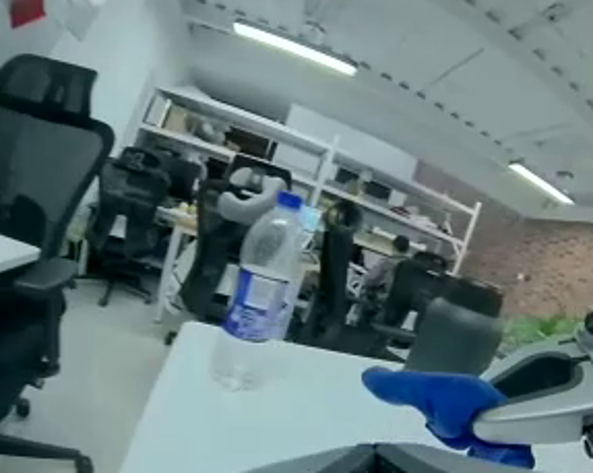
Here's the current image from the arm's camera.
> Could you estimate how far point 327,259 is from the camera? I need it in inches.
Depth: 58.9 inches.
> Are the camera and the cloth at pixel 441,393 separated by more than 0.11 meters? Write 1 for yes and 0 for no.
1
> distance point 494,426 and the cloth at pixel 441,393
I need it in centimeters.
4.2 centimeters
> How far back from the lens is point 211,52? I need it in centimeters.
Point 211,52 sits about 367.4 centimeters away.
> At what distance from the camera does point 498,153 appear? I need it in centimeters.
357.5 centimeters or so.
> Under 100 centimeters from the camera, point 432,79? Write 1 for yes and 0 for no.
0
